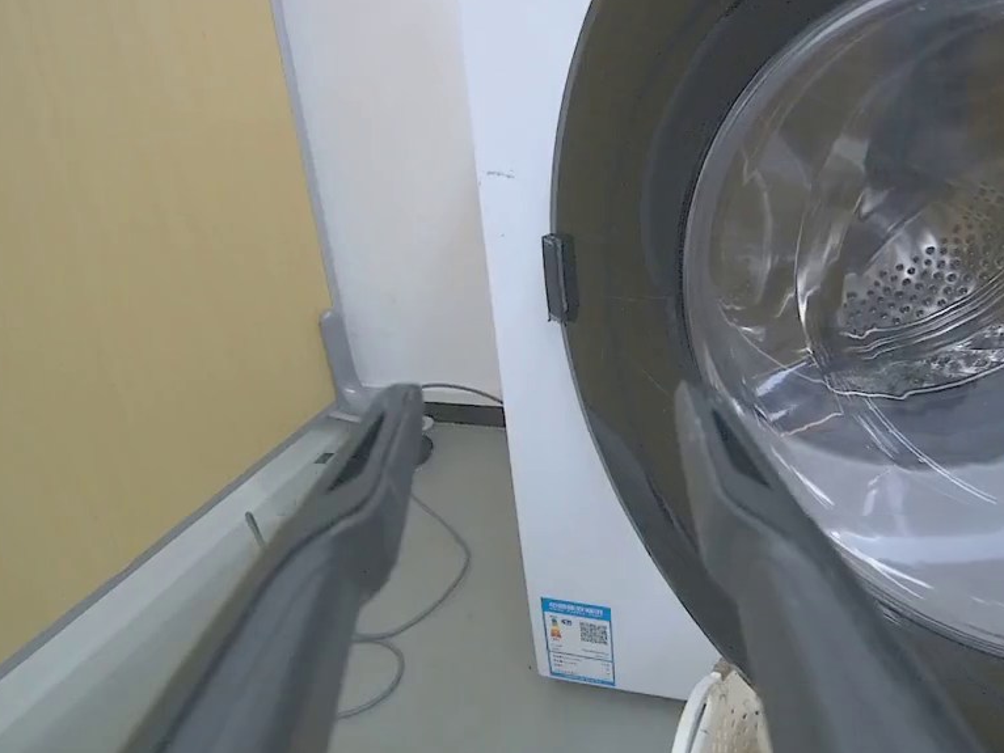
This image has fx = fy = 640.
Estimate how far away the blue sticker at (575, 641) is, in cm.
66.9
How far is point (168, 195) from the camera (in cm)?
83.5
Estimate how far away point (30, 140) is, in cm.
66.6
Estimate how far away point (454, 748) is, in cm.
64.7
